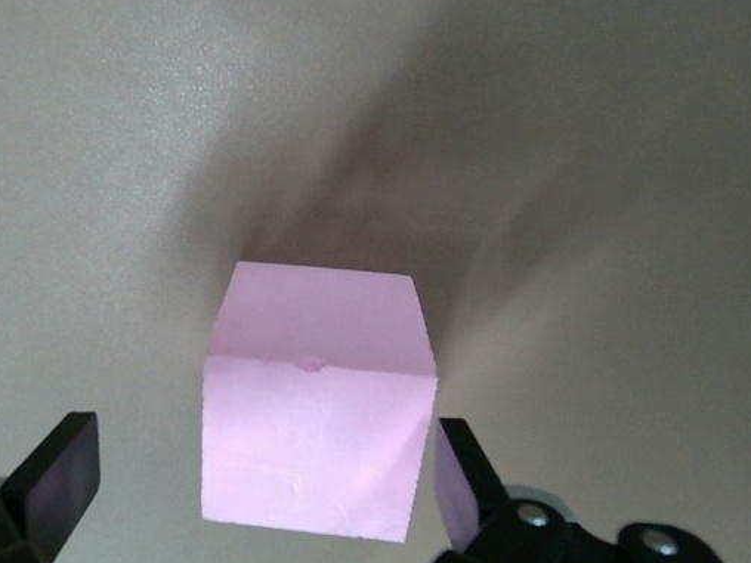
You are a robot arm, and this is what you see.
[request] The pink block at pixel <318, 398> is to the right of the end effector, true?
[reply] yes
